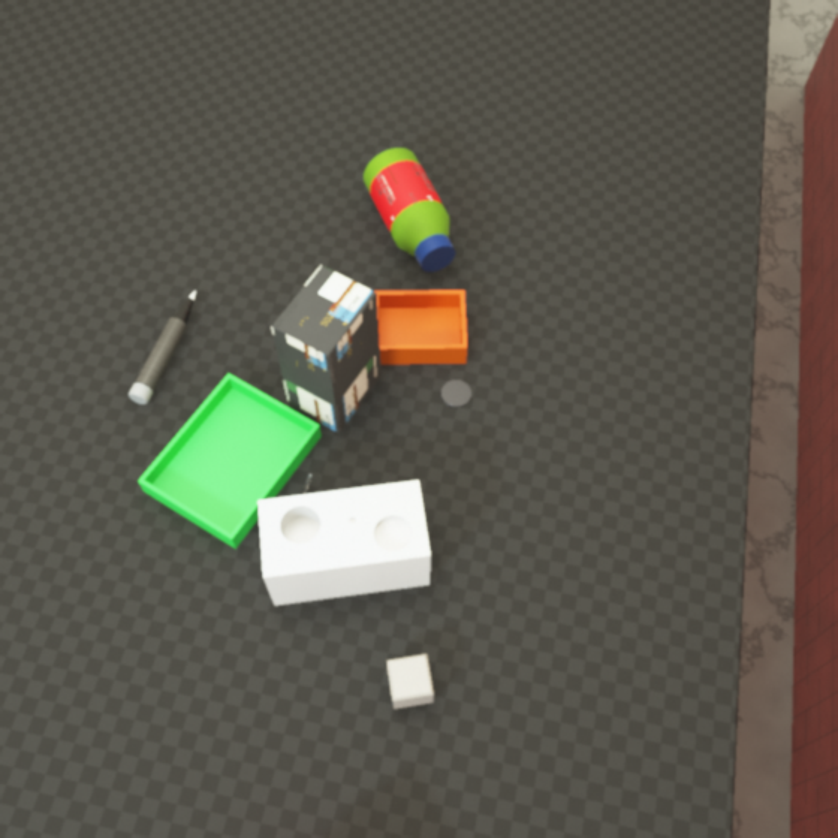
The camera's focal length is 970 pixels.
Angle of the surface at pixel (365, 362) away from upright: 0°
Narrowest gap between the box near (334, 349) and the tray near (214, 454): 0.8 cm
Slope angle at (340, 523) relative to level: 0°
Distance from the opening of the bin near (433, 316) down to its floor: 1.9 cm
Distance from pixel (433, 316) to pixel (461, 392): 7.3 cm
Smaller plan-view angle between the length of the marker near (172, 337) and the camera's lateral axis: 72°
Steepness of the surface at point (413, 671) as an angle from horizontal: 0°
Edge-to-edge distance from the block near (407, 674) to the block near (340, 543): 5.4 cm
